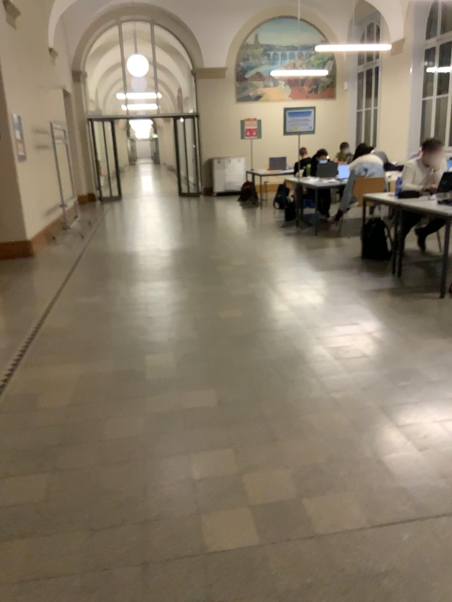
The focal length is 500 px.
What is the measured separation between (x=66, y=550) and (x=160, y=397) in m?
1.12

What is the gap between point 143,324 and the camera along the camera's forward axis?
392 centimetres

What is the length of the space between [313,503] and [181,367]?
142 centimetres

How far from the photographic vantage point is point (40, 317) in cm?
412

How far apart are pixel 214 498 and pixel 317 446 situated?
58cm

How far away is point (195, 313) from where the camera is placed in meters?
4.16

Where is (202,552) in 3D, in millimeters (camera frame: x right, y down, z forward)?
(-77, 882, 1721)

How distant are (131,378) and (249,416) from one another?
824 mm

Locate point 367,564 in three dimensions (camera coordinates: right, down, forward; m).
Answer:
(0.47, 0.89, 1.65)

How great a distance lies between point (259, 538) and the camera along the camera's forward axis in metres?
1.77

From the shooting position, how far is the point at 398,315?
4.00 meters

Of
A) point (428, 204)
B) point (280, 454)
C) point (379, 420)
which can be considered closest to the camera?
point (280, 454)

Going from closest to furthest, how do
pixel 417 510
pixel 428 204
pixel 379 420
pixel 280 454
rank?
pixel 417 510, pixel 280 454, pixel 379 420, pixel 428 204

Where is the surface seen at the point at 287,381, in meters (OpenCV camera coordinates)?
(0.36, 0.51, 2.96)

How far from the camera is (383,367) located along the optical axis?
3105mm

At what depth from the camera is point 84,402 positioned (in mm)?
2754

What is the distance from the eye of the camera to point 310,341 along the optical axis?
3541mm

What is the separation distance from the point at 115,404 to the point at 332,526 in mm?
1353

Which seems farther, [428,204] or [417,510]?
[428,204]

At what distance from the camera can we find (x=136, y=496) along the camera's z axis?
2000 millimetres

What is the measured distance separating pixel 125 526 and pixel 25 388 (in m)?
1.39

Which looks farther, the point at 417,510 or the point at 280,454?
the point at 280,454
